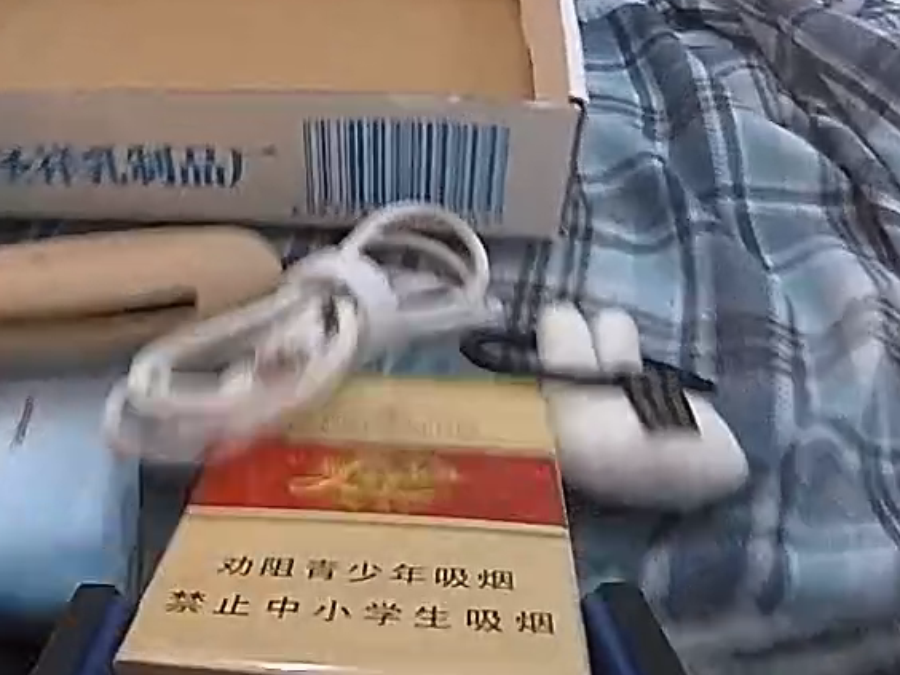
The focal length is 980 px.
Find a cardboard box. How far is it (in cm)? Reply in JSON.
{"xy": [361, 602], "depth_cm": 11.4}
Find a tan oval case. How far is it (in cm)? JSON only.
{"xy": [51, 300], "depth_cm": 19.6}
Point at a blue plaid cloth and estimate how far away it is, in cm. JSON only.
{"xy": [832, 214], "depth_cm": 26.8}
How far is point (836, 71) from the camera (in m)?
0.288
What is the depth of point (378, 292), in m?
0.170
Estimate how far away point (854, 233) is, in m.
0.261
